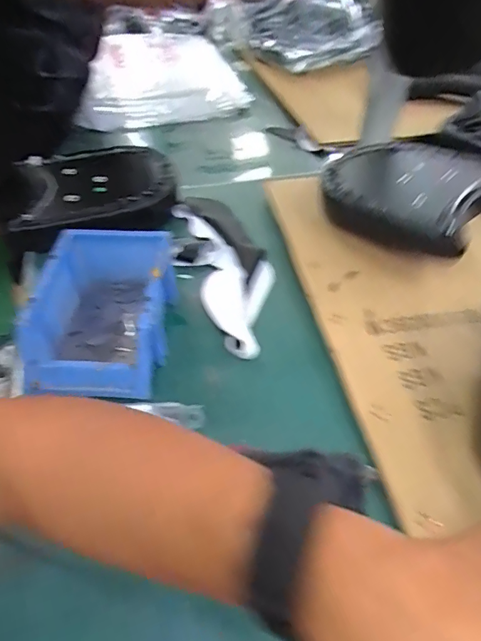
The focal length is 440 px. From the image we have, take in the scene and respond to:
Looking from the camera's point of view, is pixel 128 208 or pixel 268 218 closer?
pixel 128 208

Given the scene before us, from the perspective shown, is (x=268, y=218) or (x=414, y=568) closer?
(x=414, y=568)

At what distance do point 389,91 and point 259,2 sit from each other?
1.627ft

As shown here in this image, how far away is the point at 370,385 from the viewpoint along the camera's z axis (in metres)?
0.425

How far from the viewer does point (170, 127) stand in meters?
0.847

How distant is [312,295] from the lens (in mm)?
507

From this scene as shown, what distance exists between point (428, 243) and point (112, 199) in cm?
39.7

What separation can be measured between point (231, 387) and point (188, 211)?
28.3 cm

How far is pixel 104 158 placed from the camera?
641mm

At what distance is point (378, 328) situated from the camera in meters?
0.469

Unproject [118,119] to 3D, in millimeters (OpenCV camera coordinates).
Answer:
(-221, -365, 806)

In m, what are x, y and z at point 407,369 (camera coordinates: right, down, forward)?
(0.163, 0.048, 0.435)

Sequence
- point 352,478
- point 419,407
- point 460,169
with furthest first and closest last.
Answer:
point 460,169, point 419,407, point 352,478

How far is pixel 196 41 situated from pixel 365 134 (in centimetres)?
58.7

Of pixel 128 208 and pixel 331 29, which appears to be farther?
pixel 331 29

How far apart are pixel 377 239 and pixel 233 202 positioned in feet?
0.768

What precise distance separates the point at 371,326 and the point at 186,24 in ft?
2.931

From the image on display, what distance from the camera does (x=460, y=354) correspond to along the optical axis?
0.447 m

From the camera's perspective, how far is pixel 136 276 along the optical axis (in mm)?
535

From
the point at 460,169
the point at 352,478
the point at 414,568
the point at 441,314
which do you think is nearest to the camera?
the point at 414,568

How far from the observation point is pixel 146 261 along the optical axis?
0.525 meters

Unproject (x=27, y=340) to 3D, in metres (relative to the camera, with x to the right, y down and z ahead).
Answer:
(-0.202, 0.019, 0.421)

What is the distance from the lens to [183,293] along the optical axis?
525 mm
